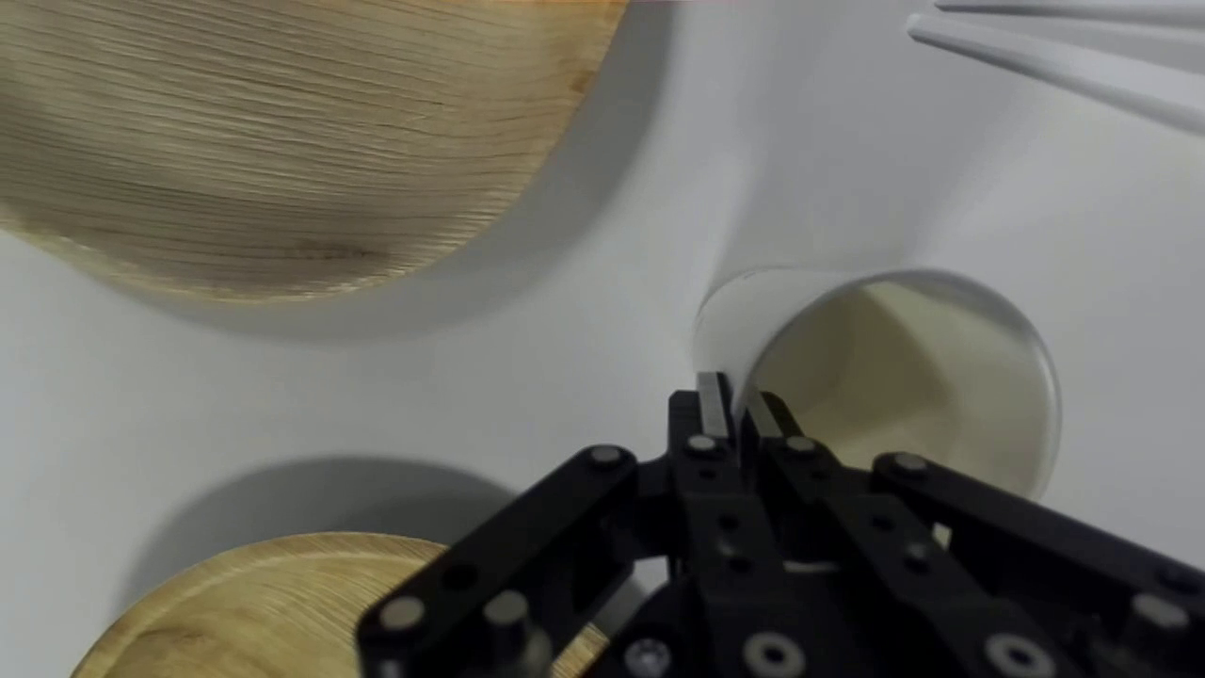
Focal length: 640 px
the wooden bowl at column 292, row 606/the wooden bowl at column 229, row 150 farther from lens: The wooden bowl at column 292, row 606.
